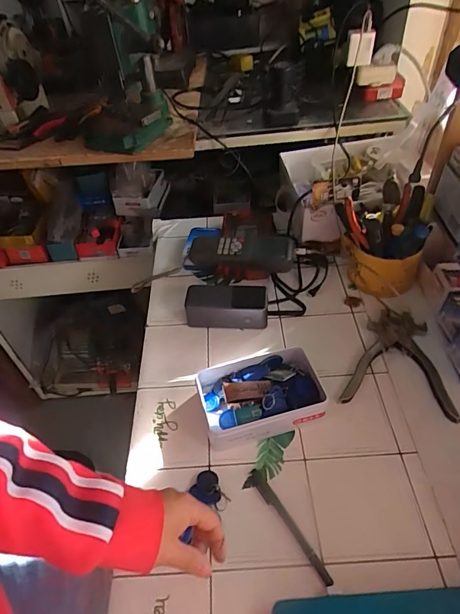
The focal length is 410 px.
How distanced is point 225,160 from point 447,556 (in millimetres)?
1040

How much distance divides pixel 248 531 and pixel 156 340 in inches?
12.32

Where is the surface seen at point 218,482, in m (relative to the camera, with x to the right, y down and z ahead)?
(-0.013, 0.207, 0.491)

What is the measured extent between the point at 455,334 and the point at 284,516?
33.5 centimetres

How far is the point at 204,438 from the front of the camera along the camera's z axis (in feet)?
1.754

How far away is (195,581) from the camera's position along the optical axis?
1.398 ft

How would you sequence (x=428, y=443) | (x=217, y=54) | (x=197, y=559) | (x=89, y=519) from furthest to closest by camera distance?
(x=217, y=54) → (x=428, y=443) → (x=197, y=559) → (x=89, y=519)

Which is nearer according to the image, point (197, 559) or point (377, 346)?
point (197, 559)

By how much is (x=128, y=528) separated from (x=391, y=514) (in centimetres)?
30.9

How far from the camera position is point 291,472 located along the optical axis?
0.501 meters

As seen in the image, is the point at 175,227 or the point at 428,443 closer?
the point at 428,443

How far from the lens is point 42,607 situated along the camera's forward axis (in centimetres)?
42.7

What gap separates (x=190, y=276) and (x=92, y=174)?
1.564 feet

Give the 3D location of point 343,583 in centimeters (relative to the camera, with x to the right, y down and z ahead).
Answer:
(11.5, 27.9, 41.8)

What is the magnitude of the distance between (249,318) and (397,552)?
13.69 inches

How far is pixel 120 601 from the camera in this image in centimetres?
42.0

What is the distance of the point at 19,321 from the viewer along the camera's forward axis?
4.026ft

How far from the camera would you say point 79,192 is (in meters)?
1.072

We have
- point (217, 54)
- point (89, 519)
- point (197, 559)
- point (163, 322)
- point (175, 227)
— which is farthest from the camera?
point (217, 54)

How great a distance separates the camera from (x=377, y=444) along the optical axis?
0.518m

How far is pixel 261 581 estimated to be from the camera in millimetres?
420

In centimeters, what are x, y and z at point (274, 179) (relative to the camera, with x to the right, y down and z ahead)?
(12.6, -35.9, 117.0)

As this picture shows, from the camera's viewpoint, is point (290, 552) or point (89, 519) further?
point (290, 552)
